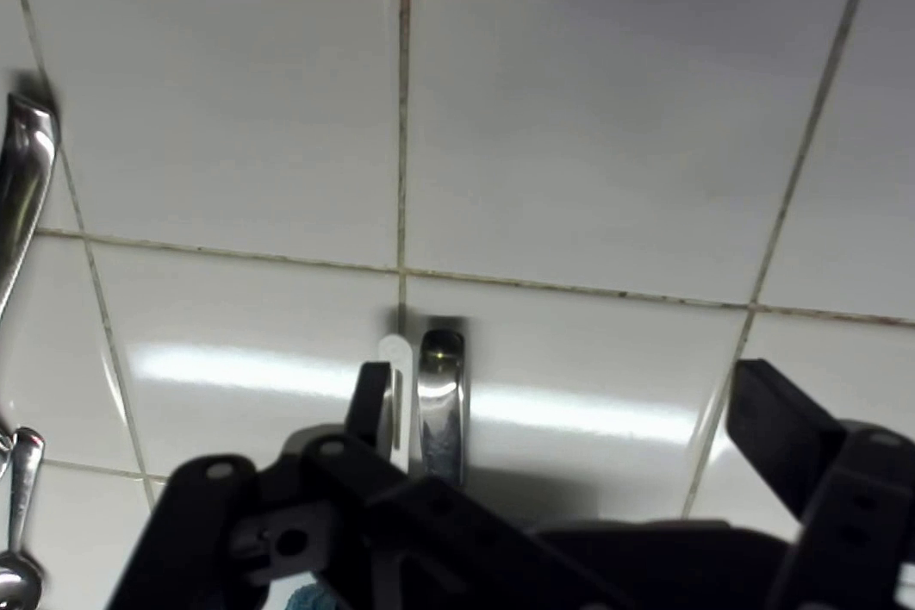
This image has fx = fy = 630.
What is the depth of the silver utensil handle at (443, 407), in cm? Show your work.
Actual size: about 1.8 cm
Opposite edges: (417, 408), (465, 407)
Size in the image = sqrt((465 - 417)^2 + (408 - 407)^2) = 48 px
Depth = focal length * actual size / size in the image = 630 * 1.8 / 48 = 23.6 cm
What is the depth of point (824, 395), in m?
0.206
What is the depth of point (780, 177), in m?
0.176
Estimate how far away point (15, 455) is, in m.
0.277
